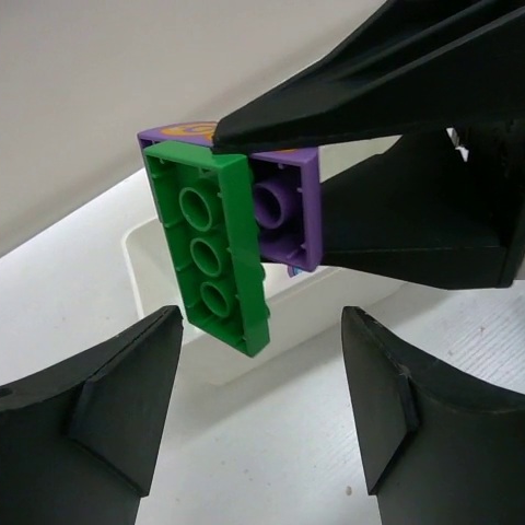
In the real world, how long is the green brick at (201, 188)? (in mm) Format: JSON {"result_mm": 65}
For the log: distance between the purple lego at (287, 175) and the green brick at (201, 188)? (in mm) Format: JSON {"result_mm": 23}
